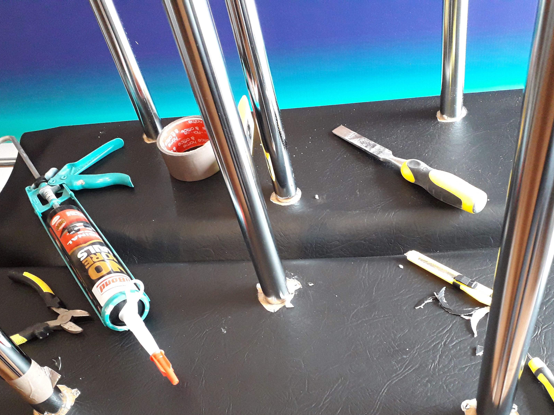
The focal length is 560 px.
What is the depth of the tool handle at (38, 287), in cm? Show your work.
Edges: (13, 271), (63, 308)
True span parallel to the image plane ≈ 8.2 cm
Span in pixels = √((63 − 13)² + (308 − 271)²) = 62 px
Distance = focal length × true span / span in pixels = 560 × 8.2 / 62 = 74.1 cm
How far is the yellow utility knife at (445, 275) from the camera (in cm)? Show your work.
Edges: (405, 254), (491, 298)
True span parallel to the image plane ≈ 11.2 cm
Span in pixels = √((491 − 405)² + (298 − 254)²) = 97 px
Distance = focal length × true span / span in pixels = 560 × 11.2 / 97 = 64.7 cm
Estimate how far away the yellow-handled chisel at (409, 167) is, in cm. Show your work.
Edges: (333, 130), (485, 205)
True span parallel to the image plane ≈ 22.8 cm
Span in pixels = √((485 − 333)² + (205 − 130)²) = 169 px
Distance = focal length × true span / span in pixels = 560 × 22.8 / 169 = 75.6 cm
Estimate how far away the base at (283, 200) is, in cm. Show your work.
Edges: (270, 199), (301, 193)
True span parallel to the image plane ≈ 4.3 cm
Span in pixels = √((301 − 270)² + (199 − 193)²) = 32 px
Distance = focal length × true span / span in pixels = 560 × 4.3 / 32 = 75.2 cm
